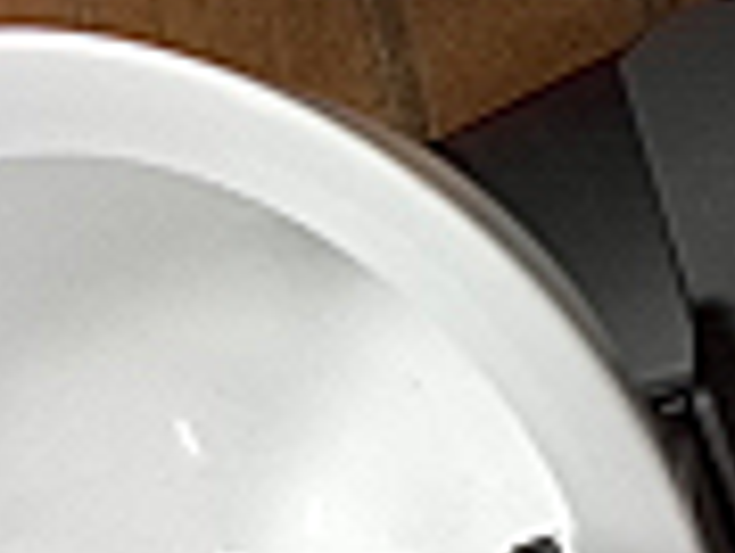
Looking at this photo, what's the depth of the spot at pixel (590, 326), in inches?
4.2
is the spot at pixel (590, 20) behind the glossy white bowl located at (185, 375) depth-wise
Yes.
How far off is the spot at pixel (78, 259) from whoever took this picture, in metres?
0.161
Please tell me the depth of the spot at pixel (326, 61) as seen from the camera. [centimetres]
97.3
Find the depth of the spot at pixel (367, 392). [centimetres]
16.1
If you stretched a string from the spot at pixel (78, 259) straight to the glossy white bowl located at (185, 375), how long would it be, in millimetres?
33
